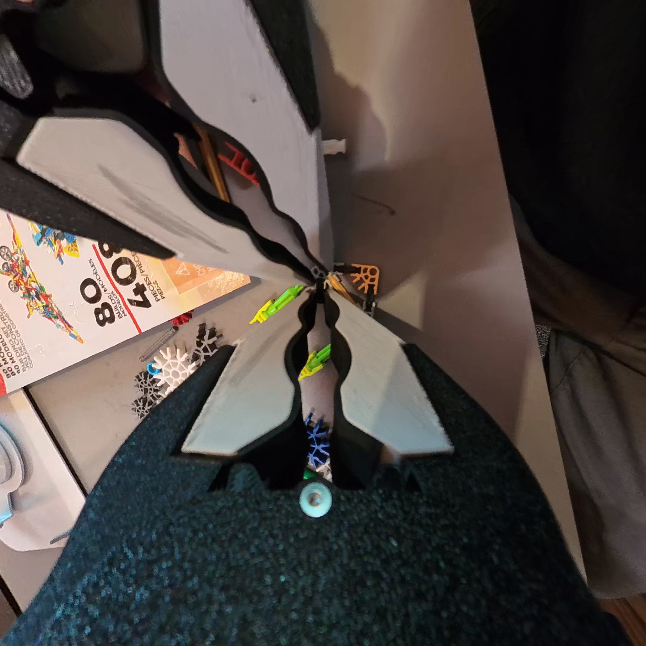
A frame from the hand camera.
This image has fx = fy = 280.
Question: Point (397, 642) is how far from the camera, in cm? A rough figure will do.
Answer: 4 centimeters

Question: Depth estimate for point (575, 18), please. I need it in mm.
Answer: 116 millimeters

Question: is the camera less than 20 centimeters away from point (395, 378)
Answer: yes

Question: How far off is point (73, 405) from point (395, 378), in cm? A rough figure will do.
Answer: 27 centimeters

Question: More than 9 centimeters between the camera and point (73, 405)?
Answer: yes

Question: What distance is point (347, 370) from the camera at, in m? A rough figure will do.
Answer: 0.10 meters

